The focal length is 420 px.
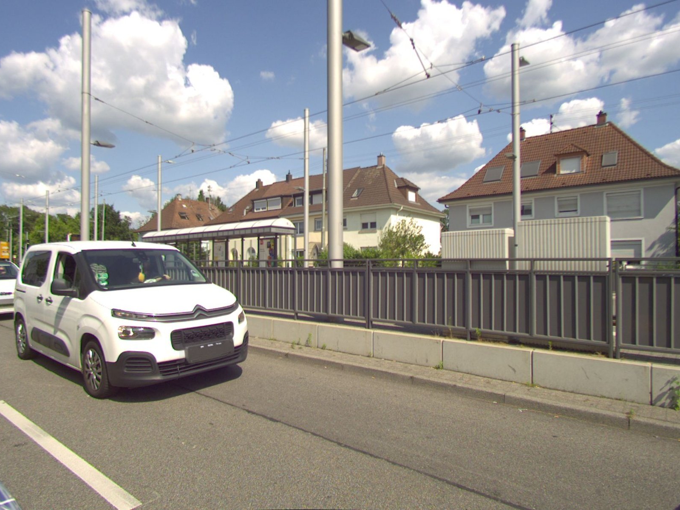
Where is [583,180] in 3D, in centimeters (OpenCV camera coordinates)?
(1506, -449, 2759)

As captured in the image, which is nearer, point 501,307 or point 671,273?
point 671,273

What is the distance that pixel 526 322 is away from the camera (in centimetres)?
482

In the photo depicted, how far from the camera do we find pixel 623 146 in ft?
94.0

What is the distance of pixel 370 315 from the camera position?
6024mm

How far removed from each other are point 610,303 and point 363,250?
33.0 meters

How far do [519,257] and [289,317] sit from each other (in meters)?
3.86

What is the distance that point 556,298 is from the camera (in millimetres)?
4651

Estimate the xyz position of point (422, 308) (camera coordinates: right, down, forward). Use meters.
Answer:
(1.04, 0.67, 5.54)

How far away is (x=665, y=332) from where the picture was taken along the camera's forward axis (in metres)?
4.10

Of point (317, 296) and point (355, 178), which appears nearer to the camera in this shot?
point (317, 296)

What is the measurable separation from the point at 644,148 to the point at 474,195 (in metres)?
9.95

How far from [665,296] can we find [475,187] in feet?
97.1

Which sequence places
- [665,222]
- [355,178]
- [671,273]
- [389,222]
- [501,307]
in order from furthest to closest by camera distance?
[355,178]
[389,222]
[665,222]
[501,307]
[671,273]

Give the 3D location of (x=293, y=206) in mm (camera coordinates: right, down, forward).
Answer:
(-4824, -4834, 43547)

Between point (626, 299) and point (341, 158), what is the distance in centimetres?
408

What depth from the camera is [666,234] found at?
25.2 meters

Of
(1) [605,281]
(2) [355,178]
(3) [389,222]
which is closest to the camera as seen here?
(1) [605,281]

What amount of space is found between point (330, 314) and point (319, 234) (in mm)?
33921

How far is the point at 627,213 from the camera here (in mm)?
26341

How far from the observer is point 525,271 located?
481 centimetres

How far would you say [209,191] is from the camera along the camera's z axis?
65.1 m
